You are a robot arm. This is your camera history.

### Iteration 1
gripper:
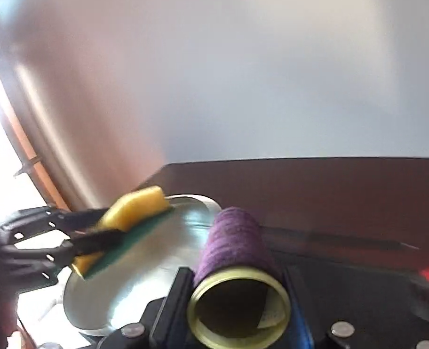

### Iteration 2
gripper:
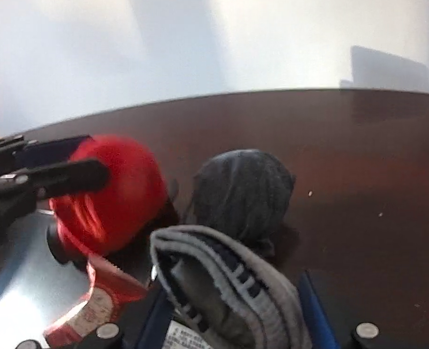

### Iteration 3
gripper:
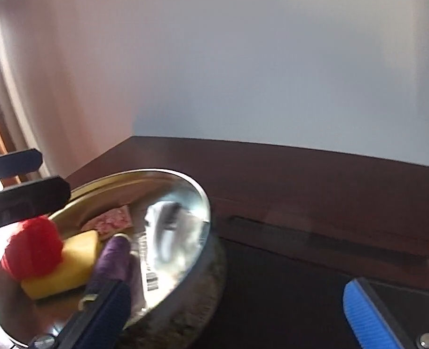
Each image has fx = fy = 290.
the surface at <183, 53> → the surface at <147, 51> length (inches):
4
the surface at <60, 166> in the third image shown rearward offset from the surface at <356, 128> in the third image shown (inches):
29
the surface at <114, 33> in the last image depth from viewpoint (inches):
24
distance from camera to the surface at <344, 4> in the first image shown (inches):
13
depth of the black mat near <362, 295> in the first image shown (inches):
9
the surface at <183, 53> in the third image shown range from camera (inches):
22
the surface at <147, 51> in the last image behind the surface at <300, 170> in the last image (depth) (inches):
6
